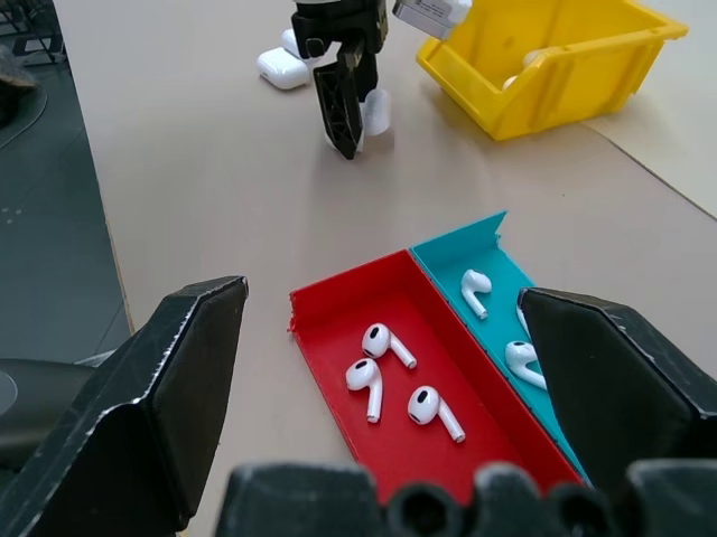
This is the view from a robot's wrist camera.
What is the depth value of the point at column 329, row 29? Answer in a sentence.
The estimated depth of the point at column 329, row 29 from the camera is 0.286 meters.
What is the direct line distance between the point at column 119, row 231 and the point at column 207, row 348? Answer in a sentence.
The vector from the point at column 119, row 231 to the point at column 207, row 348 has a length of 0.259 meters.
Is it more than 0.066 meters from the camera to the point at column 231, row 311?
yep
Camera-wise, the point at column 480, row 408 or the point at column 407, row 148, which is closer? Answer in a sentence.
Weighing the point at column 480, row 408 against the point at column 407, row 148 for camera distance, the nearer is the point at column 480, row 408.
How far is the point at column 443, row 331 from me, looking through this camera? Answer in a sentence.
Looking through the camera, the point at column 443, row 331 is about 0.238 meters away.
